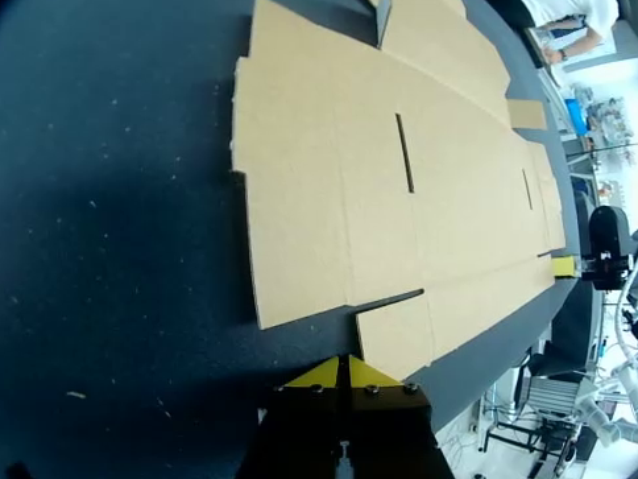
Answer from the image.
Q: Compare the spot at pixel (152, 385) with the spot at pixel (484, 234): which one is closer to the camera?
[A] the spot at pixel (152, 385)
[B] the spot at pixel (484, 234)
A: [A]
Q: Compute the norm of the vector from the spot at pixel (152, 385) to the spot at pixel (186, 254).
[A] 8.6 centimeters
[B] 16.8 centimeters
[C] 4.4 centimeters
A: [C]
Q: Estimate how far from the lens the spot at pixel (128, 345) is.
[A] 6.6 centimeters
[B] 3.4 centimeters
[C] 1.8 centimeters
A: [A]
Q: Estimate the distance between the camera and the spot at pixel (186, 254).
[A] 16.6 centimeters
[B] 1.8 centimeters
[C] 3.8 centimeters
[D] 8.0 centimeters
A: [D]
